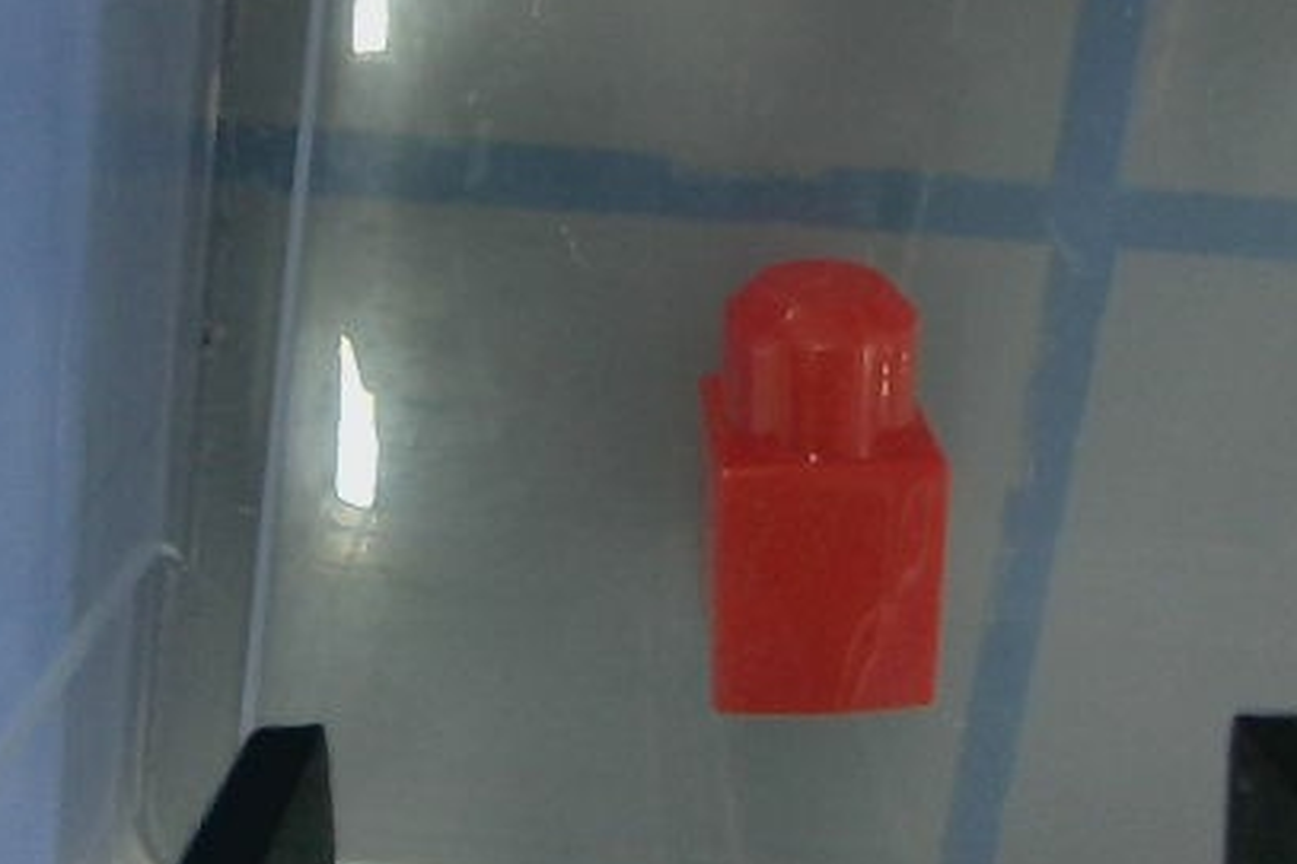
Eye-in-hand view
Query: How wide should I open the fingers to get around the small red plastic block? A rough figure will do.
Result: 0.03 m
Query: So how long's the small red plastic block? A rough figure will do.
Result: 0.06 m
